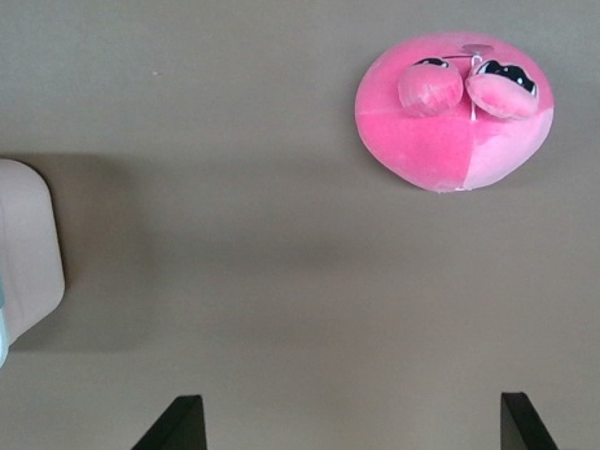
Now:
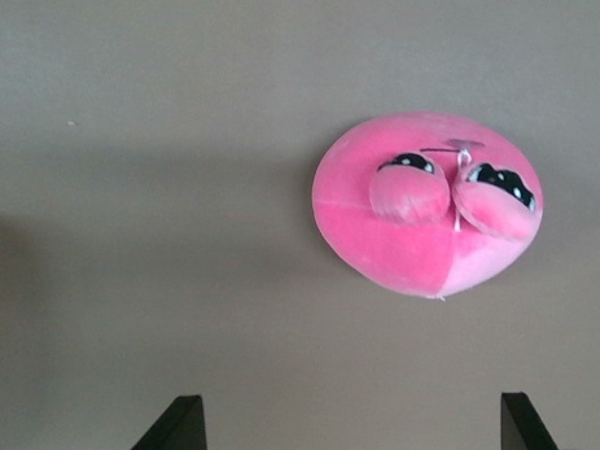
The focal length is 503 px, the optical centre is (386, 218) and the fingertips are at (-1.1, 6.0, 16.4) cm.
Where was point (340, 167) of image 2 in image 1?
[376, 82]
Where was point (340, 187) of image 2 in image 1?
[376, 98]
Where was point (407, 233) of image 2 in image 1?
[432, 125]
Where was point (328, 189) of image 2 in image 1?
[367, 102]
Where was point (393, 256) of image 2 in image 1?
[423, 148]
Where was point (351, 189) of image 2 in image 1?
[386, 97]
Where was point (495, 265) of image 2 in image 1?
[512, 153]
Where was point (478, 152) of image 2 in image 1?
[489, 55]
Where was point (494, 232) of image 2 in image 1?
[500, 112]
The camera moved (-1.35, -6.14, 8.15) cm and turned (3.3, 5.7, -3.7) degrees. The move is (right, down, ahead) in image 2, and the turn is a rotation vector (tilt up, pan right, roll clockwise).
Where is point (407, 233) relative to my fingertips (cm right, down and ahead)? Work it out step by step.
Match in image 1: (432, 125)
Lens distortion: small
Corrected for the turn = (432, 125) rotated by (-3.3, -5.7, 3.7) degrees = (387, 157)
Disparity in y = 157 - 233 = -76 px
Pixels from centre = 157 - 218 = -61 px
Depth = (focal length * move down - pixels from centre * move ahead) / disparity = (503 * (-6.14) - (-61) * 8.15) / (-76) = (-3088.42 - (-497.15)) / (-76) = -2591.27 / (-76) = 34.1 cm
Right of the camera = (x - centre x) * depth / focal length = (407 - 386) * 34.1 / 503 = 1.4 cm
Down from the camera = (y - centre y) * depth / focal length = (233 - 218) * 34.1 / 503 = 1.0 cm
Offset = (right, down, depth) - fingertips = (1.4, 1.0, 34.1) - (-1.1, 6.0, 16.4) = (2.5, -5.0, 17.7) cm
Between the fingers? no
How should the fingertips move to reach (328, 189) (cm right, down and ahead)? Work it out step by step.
Match in image 1: (367, 102)
Lens distortion: small
Corrected for the turn = (367, 102) rotated by (-3.3, -5.7, 3.7) degrees = (324, 129)
Disparity in y = 129 - 189 = -60 px
Pixels from centre = 129 - 218 = -89 px
Depth = (focal length * move down - pixels from centre * move ahead) / disparity = (503 * (-6.14) - (-89) * 8.15) / (-60) = (-3088.42 - (-725.35)) / (-60) = -2363.07 / (-60) = 39.4 cm
Right of the camera = (x - centre x) * depth / focal length = (328 - 386) * 39.4 / 503 = -4.5 cm
Down from the camera = (y - centre y) * depth / focal length = (189 - 218) * 39.4 / 503 = -2.3 cm
Offset = (right, down, depth) - fingertips = (-4.5, -2.3, 39.4) - (-1.1, 6.0, 16.4) = (-3.4, -8.3, 23.0) cm
Between the fingers? no
